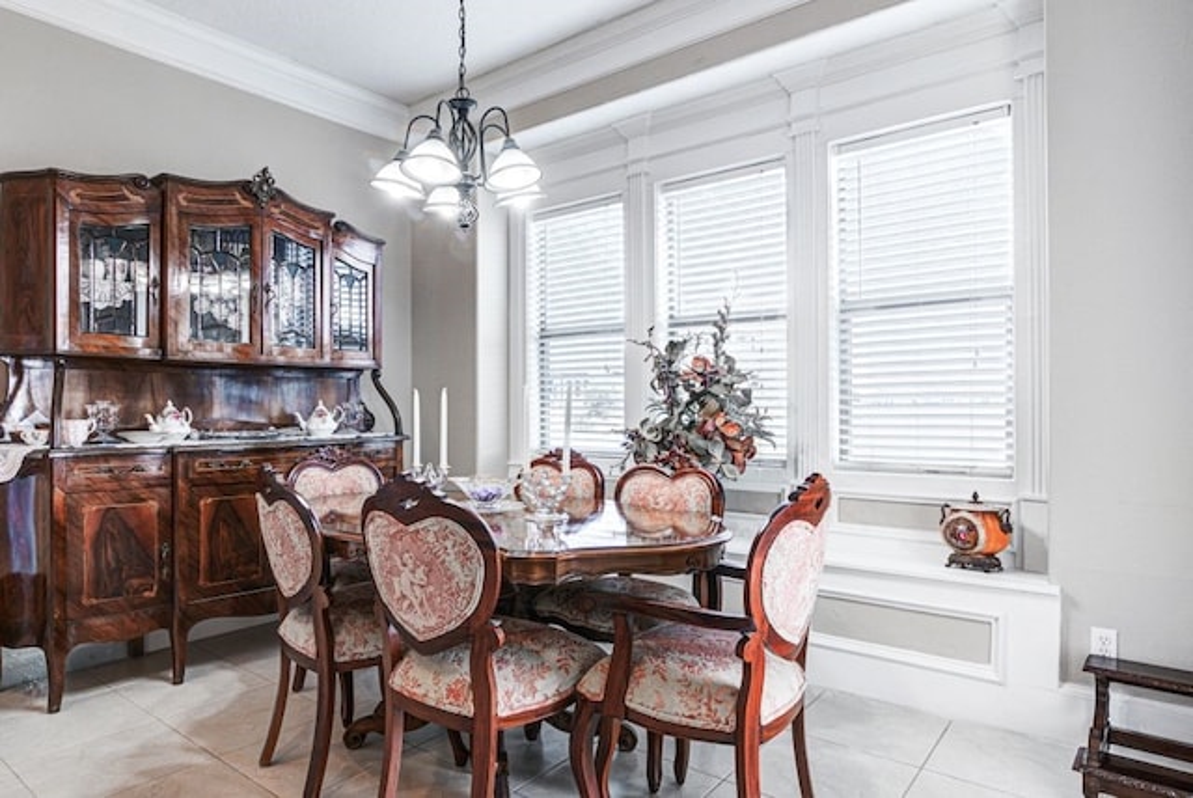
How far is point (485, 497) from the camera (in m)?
2.713
